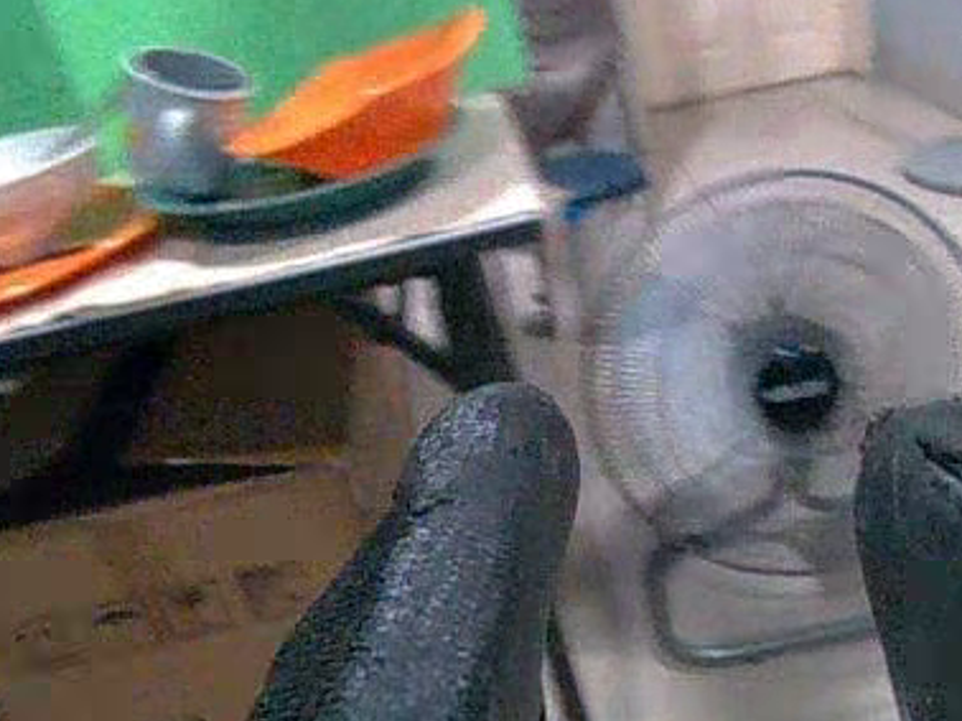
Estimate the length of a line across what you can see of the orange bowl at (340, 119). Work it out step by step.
Real span ≈ 14.6 cm
Edges: (244, 157), (455, 76)
Span in the image = √((455 - 244)² + (157 - 76)²) = 226 px
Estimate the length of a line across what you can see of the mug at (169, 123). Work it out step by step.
Real span ≈ 6.8 cm
Edges: (131, 123), (240, 123)
Span in the image = 240 - 131 = 109 px
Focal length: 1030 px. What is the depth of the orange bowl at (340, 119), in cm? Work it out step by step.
Depth = focal length · real span / span in the image = 1030 · 14.6 / 226 = 66.5 cm
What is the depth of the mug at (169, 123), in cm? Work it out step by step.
Depth = focal length · real span / span in the image = 1030 · 6.8 / 109 = 64.3 cm
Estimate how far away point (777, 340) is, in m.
1.100
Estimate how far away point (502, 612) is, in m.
0.065
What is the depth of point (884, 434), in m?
0.097
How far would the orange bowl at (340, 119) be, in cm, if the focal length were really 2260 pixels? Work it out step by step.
Depth = focal length · real span / span in the image = 2260 · 14.6 / 226 = 146.0 cm
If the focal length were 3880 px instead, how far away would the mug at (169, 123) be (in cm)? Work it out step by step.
Depth = focal length · real span / span in the image = 3880 · 6.8 / 109 = 242.1 cm
